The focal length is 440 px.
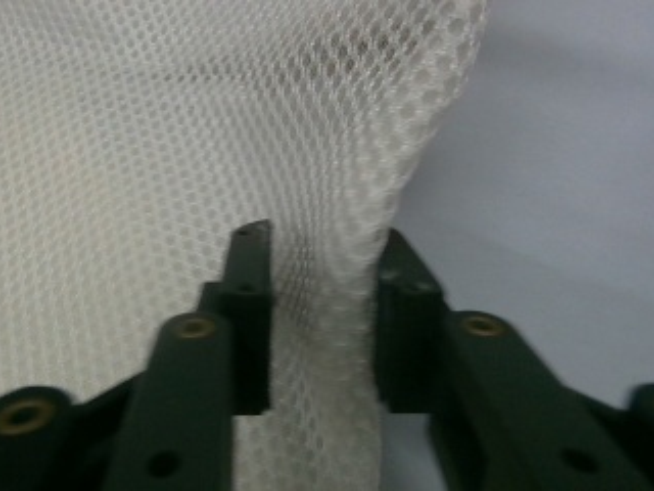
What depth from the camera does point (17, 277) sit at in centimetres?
15.8

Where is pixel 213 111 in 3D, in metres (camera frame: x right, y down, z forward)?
(-0.048, -0.056, 0.181)

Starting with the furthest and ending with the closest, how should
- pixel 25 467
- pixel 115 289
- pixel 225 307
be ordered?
pixel 115 289
pixel 225 307
pixel 25 467

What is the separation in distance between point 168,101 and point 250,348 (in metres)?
0.145

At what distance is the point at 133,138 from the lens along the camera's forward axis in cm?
18.4

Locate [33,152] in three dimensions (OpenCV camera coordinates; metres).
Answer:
(-0.126, -0.040, 0.178)

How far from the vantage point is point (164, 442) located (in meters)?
0.050

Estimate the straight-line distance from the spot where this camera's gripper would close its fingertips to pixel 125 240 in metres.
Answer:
0.095

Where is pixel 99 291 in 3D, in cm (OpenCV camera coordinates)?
(-8.4, 1.7, 15.5)

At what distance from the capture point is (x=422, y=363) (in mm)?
82

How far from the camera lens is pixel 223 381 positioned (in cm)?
6.0

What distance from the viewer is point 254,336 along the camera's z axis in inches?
3.12

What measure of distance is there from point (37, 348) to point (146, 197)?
0.225 ft

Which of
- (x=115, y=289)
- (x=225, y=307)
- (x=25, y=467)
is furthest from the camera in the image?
(x=115, y=289)

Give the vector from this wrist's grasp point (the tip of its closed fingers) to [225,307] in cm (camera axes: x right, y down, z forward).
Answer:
(-1.7, 0.3, -3.4)

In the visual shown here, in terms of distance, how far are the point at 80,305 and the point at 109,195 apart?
0.049 m

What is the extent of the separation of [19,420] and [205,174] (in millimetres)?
128

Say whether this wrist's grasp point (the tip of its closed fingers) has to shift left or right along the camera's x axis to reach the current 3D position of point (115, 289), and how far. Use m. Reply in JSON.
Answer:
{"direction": "left", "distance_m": 0.075}

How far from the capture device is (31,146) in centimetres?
17.9

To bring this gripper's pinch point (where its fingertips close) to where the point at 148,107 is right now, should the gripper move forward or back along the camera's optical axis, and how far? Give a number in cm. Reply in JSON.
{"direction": "forward", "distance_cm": 7.4}

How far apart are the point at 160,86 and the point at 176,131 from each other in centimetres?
2.3

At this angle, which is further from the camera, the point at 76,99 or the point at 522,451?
the point at 76,99

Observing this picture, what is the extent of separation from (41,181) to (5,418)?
15.0 centimetres

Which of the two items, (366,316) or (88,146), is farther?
(88,146)

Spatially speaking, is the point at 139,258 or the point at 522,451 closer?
the point at 522,451

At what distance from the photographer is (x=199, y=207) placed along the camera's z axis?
16.7cm

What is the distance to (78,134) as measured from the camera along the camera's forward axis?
18.3 cm
